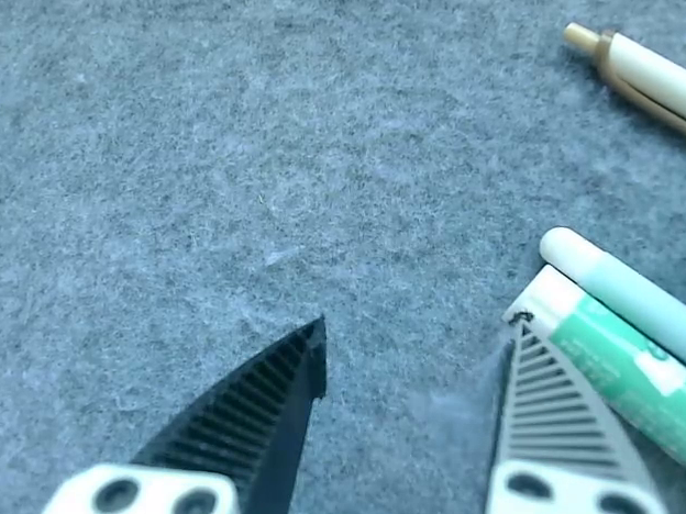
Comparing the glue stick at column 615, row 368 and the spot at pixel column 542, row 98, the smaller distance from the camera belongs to the glue stick at column 615, row 368.
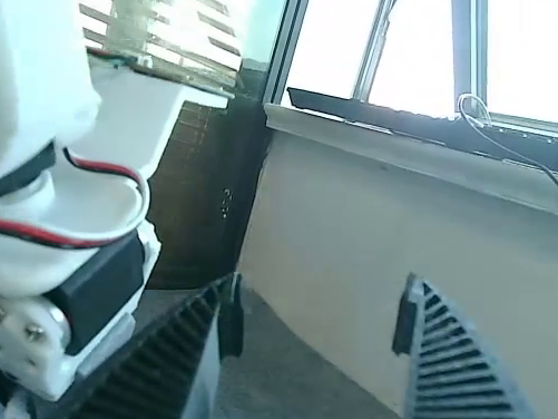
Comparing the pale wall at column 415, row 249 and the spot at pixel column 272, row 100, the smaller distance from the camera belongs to the pale wall at column 415, row 249.
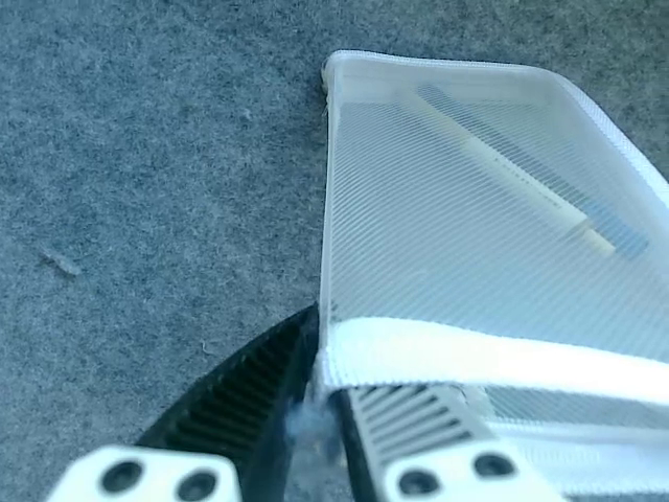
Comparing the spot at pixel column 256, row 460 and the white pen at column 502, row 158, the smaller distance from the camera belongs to the spot at pixel column 256, row 460.
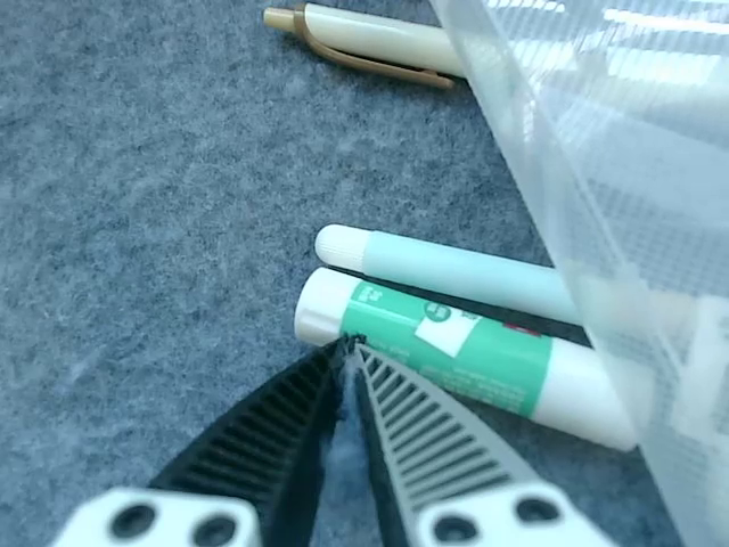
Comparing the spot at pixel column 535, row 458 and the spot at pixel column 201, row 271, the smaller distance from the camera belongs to the spot at pixel column 535, row 458.
